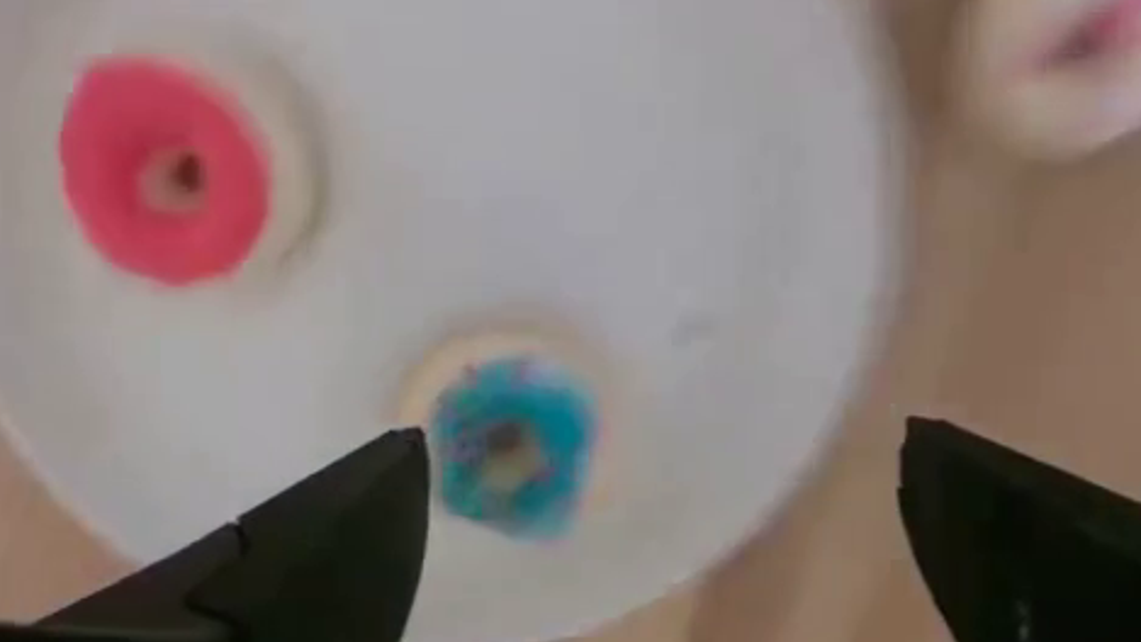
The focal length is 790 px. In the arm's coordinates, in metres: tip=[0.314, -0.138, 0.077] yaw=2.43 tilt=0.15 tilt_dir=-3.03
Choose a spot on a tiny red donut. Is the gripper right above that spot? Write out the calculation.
Tiny red donut: pixel (166, 169)
Where the gripper would land: (600, 318)
Gap right in the image: about -0.085 m
Gap up in the image: about 0.035 m
Image right, in the arm's axes = (cos(yaw), sin(yaw)) = (cos(2.43), sin(2.43)) = (-0.757, 0.653)
Image up, in the arm's axes = (-sin(yaw), cos(yaw)) = (-0.653, -0.757)
Move = gap right * image right + gap up * image up = -0.085 * (-0.757, 0.653) + 0.035 * (-0.653, -0.757) = (0.041, -0.082) m
New position = tip + move = (0.314, -0.138) + (0.041, -0.082) = (0.355, -0.220) m
Length of the move = sqrt(0.041^2 + (-0.082)^2) = 0.092 m
Lined up (within 0.02 m)? 0.092 >= 0.02, so no
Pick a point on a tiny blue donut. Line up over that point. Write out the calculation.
Tiny blue donut: pixel (507, 438)
Where the gripper would land: (600, 318)
Gap right in the image: about -0.022 m
Gap up in the image: about -0.025 m
Image right, in the arm's axes = (cos(yaw), sin(yaw)) = (cos(2.43), sin(2.43)) = (-0.757, 0.653)
Image up, in the arm's axes = (-sin(yaw), cos(yaw)) = (-0.653, -0.757)
Move = gap right * image right + gap up * image up = -0.022 * (-0.757, 0.653) + (-0.025) * (-0.653, -0.757) = (0.033, 0.005) m
New position = tip + move = (0.314, -0.138) + (0.033, 0.005) = (0.347, -0.133) m
Length of the move = sqrt(0.033^2 + 0.005^2) = 0.033 m
Lined up already (within 0.02 m)? 0.033 >= 0.02, so no
